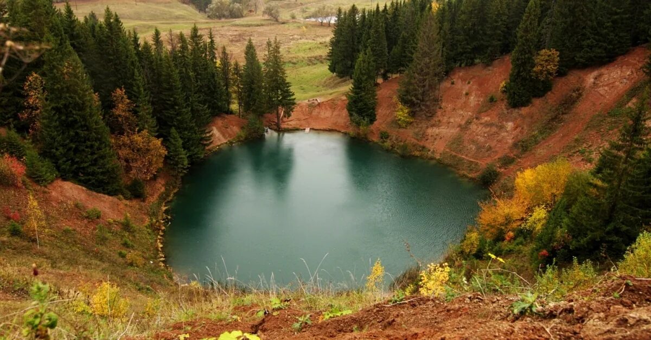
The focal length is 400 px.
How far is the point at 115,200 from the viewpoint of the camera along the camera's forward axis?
3659 cm

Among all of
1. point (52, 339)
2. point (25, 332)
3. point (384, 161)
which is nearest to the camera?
point (25, 332)

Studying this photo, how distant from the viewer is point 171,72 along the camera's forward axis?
153ft

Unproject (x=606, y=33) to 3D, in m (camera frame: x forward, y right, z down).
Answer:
(45.19, 31.55, -15.36)

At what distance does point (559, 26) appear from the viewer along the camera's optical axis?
158 ft

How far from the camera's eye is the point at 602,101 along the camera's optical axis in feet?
146

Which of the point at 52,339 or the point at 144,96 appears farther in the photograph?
the point at 144,96

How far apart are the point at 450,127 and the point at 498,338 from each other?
2039 inches

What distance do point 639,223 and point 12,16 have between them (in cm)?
4992

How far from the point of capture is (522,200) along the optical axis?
3366 cm

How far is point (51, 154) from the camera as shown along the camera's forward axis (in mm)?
34031

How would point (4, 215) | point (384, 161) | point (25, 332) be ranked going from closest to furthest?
point (25, 332) < point (4, 215) < point (384, 161)

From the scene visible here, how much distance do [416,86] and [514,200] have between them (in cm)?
2735

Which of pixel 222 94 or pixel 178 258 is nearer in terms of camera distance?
pixel 178 258

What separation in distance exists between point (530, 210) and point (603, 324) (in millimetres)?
29608

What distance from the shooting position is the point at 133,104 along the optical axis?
43.0 metres

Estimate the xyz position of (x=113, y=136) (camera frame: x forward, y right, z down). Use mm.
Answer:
(42375, -22323, -3544)

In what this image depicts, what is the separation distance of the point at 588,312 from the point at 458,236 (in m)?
30.1

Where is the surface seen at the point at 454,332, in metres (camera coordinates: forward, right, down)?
(6.91, 2.22, 2.79)

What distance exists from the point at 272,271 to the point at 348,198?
1421 cm

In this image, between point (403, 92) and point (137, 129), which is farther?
point (403, 92)

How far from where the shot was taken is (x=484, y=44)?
56.5 metres

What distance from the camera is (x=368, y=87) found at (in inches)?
2393
